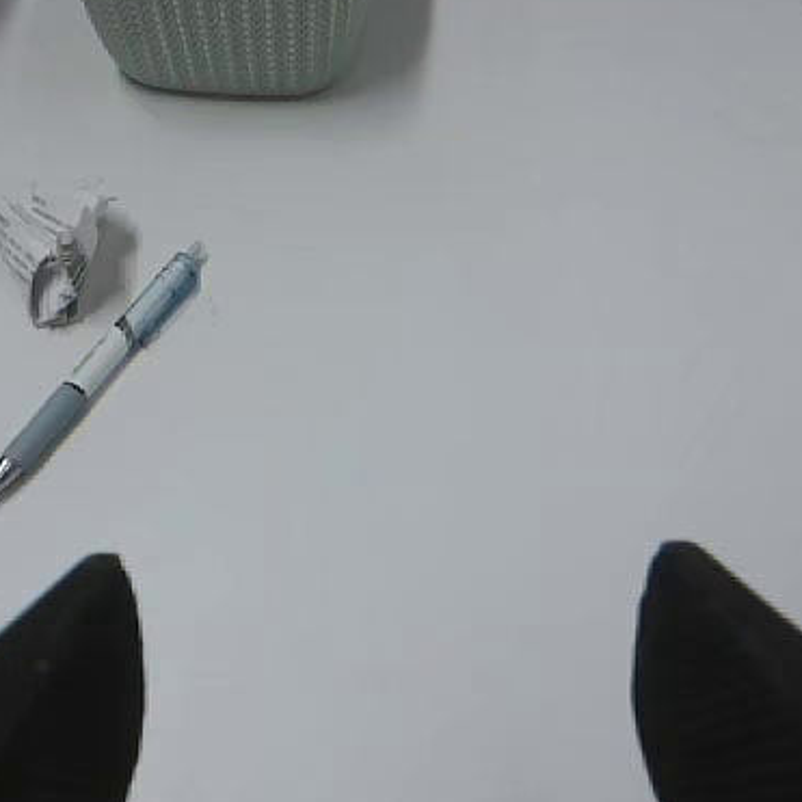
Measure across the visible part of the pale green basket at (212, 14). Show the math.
True span: about 13.0 cm
Edges: (89, 15), (364, 15)
Span in the image = 364 - 89 = 275 px
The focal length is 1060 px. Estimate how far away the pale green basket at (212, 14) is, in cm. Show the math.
Distance = focal length * true span / span in the image = 1060 * 13.0 / 275 = 50.1 cm
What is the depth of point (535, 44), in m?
0.569
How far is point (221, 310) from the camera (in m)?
0.449
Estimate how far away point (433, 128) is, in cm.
52.6
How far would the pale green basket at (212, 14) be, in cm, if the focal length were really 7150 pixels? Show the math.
Distance = focal length * true span / span in the image = 7150 * 13.0 / 275 = 338.0 cm
